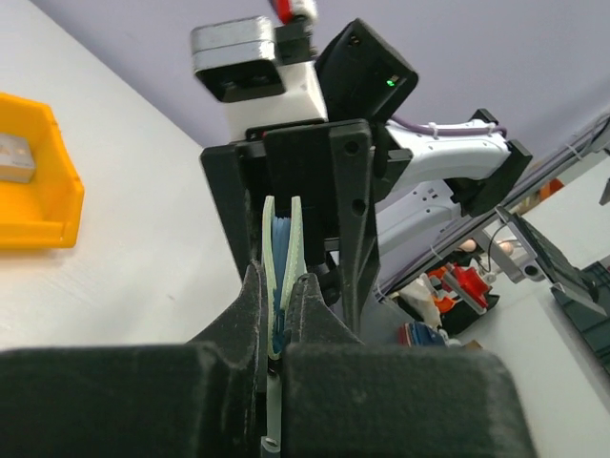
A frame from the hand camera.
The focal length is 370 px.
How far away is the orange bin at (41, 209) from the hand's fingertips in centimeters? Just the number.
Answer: 42.8
